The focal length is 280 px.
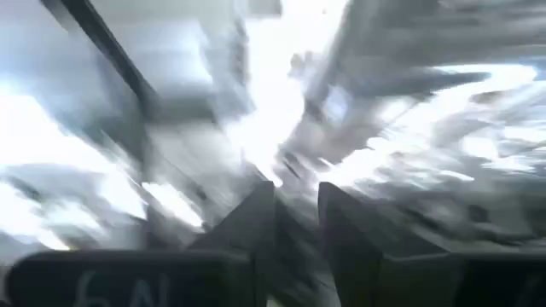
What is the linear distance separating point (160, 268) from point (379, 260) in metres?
0.045

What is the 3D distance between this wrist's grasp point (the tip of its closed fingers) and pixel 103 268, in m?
0.079

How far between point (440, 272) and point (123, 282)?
4.5cm

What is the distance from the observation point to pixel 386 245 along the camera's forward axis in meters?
0.063

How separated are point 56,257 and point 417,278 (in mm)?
55

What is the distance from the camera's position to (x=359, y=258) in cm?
7.1

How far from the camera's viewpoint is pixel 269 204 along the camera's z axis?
0.296ft

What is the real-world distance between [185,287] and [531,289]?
0.155 feet

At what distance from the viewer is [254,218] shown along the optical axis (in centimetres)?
7.8

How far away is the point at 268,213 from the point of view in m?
0.086

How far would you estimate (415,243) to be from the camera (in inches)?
2.55

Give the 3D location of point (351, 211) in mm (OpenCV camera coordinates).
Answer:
(24, 17, 82)

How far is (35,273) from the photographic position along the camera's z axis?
0.038 m

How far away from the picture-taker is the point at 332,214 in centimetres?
9.0

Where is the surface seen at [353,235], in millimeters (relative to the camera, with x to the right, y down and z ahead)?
(22, 21, 74)

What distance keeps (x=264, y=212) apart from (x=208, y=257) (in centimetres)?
4.6

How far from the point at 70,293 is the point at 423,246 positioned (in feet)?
0.215

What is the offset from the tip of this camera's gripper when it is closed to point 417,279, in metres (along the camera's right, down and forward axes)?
(0.014, 0.003, -0.062)

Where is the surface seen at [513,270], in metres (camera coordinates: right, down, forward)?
(0.032, 0.015, 0.037)

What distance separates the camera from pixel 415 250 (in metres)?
0.061
